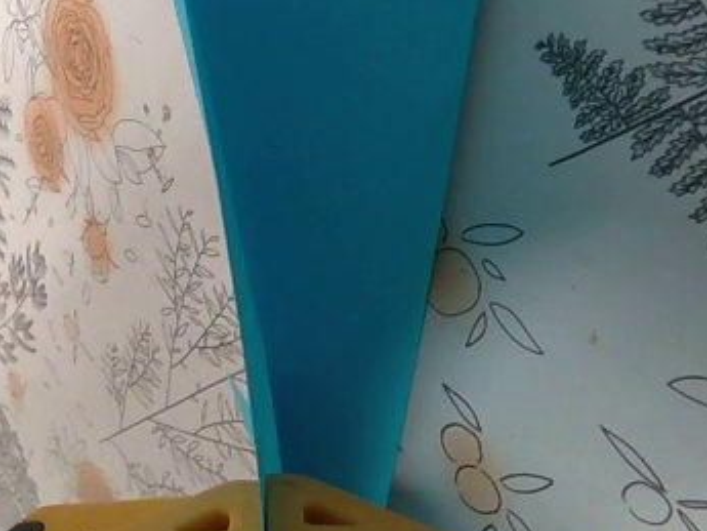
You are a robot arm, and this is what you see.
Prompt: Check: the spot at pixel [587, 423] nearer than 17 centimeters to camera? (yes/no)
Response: Yes

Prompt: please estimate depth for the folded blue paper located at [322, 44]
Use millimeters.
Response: Along the camera's viewing axis, the folded blue paper located at [322, 44] is 110 millimeters out.

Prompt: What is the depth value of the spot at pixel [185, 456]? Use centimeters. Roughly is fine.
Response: The spot at pixel [185, 456] is at a depth of 23 centimeters.

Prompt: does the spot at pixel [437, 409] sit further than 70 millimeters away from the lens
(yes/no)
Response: Yes

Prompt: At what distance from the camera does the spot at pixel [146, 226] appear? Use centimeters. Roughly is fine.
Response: The spot at pixel [146, 226] sits 20 centimeters from the camera.

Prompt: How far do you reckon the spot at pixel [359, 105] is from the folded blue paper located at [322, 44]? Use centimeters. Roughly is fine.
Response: The direct distance between the spot at pixel [359, 105] and the folded blue paper located at [322, 44] works out to 1 centimeter.

